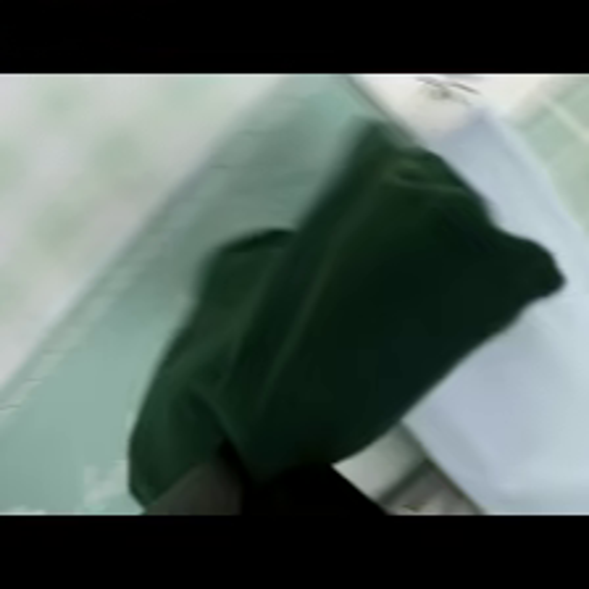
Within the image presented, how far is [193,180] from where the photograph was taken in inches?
20.32

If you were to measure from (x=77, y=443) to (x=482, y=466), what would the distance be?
1.198 feet

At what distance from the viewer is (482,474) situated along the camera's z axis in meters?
0.496

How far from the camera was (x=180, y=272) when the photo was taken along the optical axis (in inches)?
20.76

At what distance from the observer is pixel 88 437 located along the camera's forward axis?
573 millimetres

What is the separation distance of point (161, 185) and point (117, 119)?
0.067 m

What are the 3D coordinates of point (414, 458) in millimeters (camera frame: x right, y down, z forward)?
(134, 112, 511)

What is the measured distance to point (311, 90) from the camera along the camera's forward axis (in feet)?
1.598

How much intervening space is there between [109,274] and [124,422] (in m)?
0.137

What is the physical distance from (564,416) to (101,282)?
40.5 cm

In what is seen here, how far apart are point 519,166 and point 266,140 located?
198 mm

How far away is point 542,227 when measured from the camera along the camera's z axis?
0.466 m

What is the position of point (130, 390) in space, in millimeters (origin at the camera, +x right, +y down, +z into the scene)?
(-116, 59, 557)

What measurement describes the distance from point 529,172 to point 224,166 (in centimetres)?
24.1

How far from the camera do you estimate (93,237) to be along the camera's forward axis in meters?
0.551

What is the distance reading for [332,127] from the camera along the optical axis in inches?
19.12

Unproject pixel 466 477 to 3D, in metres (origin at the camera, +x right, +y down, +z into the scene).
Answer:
(0.175, 0.124, 0.500)

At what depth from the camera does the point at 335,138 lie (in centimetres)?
48.4
